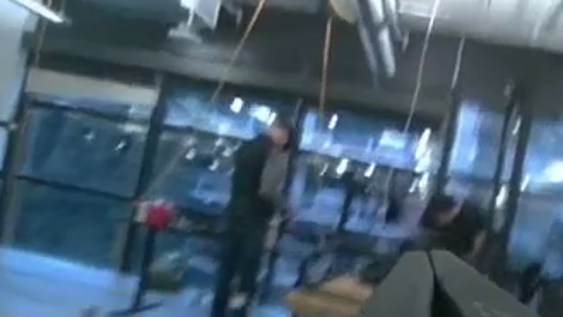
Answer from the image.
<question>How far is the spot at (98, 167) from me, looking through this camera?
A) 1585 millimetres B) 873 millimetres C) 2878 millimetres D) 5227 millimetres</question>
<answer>D</answer>
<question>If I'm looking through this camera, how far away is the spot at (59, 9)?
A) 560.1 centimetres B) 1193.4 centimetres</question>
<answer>A</answer>
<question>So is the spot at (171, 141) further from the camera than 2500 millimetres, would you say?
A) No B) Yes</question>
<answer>B</answer>
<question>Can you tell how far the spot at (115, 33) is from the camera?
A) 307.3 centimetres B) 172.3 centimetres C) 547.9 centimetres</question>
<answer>C</answer>
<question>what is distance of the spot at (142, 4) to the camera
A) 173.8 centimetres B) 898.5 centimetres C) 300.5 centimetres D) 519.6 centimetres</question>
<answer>D</answer>
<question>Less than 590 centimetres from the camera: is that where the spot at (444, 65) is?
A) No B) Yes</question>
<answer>B</answer>
